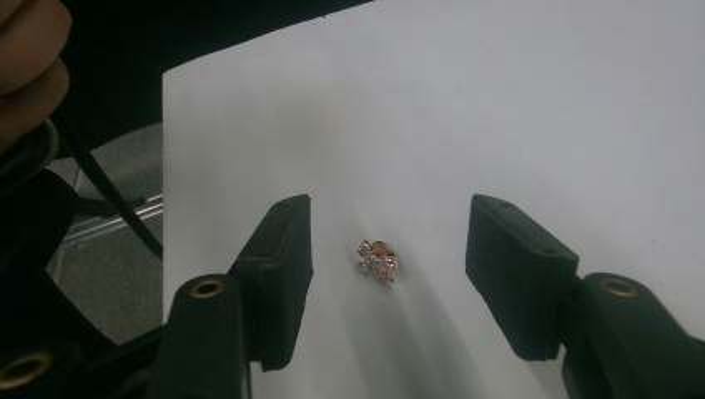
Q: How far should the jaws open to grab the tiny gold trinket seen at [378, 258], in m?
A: Roughly 0.017 meters.
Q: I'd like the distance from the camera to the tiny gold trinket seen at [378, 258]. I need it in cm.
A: Somewhere near 13.5 centimeters.
